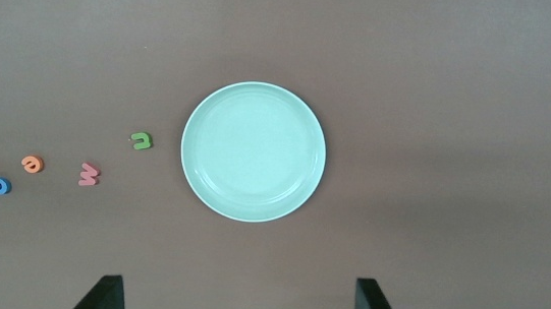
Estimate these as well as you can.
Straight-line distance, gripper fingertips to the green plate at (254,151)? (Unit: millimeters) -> about 399 mm
